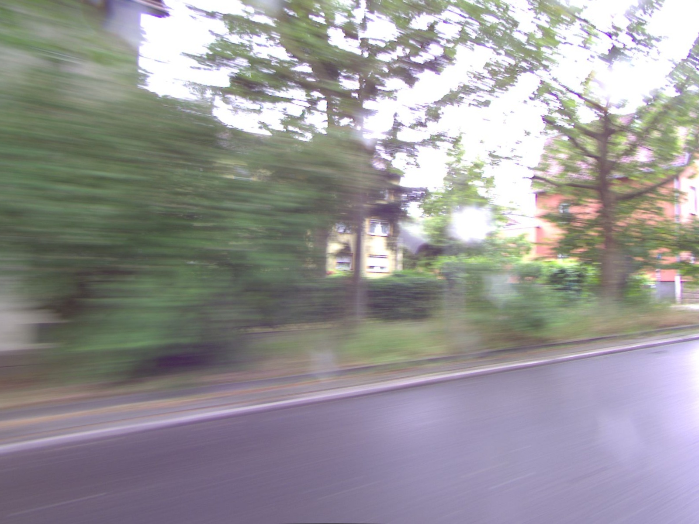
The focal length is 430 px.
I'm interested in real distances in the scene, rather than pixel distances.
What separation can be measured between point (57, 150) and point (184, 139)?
119 cm

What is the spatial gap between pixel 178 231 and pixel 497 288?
17.4 ft

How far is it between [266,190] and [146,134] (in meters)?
1.35

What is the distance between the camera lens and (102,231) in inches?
156

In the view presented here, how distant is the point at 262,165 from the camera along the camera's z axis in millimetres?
5583

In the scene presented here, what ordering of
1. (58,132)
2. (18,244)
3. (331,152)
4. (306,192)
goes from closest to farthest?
1. (18,244)
2. (58,132)
3. (331,152)
4. (306,192)

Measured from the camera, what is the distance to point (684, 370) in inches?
264

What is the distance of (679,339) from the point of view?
929 centimetres

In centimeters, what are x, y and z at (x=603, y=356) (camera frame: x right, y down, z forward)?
(430, 154, 744)

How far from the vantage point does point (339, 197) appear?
220 inches

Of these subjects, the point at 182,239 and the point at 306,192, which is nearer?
the point at 182,239

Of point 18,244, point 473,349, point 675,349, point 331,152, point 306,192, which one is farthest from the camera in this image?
point 675,349

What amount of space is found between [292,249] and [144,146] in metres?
1.91

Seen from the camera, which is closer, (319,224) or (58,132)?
(58,132)

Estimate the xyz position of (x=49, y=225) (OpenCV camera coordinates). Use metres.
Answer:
(-2.56, -0.30, 3.58)

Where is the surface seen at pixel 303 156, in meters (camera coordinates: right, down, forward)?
(-0.55, -1.19, 5.05)

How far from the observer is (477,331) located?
7262 mm

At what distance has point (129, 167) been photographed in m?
4.02

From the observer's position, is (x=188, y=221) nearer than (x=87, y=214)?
No

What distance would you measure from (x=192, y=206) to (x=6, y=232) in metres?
1.64

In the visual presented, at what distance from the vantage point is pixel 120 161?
4.13 metres

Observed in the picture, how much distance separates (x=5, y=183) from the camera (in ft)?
11.6

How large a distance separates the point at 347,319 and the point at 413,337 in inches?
54.9
